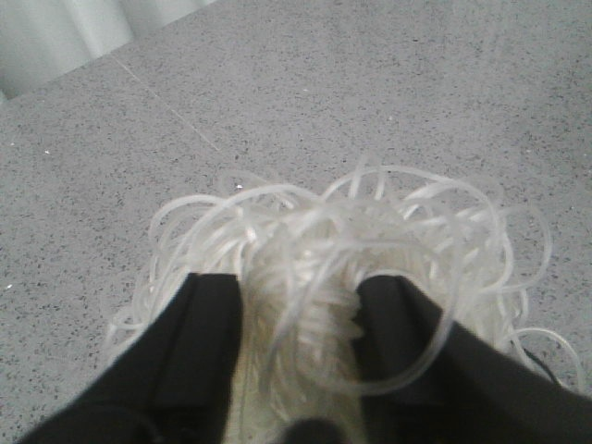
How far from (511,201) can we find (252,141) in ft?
0.590

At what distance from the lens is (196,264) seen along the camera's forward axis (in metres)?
0.147

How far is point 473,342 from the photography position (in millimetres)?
83

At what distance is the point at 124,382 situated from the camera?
0.247 feet

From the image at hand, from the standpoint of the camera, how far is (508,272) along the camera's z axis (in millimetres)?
218

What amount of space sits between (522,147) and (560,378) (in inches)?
6.08

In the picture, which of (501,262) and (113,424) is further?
(501,262)

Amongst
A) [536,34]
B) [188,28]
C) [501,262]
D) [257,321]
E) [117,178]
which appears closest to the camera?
[257,321]

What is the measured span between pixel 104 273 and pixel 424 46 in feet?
1.021

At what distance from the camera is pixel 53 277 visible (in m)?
0.277

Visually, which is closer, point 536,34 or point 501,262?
point 501,262

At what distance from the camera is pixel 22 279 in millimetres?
278

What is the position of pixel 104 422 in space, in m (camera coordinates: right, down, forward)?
(-0.028, 0.032, 0.067)

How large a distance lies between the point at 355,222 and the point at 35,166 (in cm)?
30.7

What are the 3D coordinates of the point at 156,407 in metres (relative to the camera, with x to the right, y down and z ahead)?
(-0.022, 0.032, 0.070)

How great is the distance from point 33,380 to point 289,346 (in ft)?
0.642

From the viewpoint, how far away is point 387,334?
3.58 inches

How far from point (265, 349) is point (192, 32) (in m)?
0.411

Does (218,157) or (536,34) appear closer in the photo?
(218,157)

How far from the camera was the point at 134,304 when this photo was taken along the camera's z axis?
0.839 feet

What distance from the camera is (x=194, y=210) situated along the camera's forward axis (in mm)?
295

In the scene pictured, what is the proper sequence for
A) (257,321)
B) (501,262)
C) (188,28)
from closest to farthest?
(257,321)
(501,262)
(188,28)

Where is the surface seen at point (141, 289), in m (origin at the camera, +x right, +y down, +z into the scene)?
(-0.087, 0.050, 0.256)
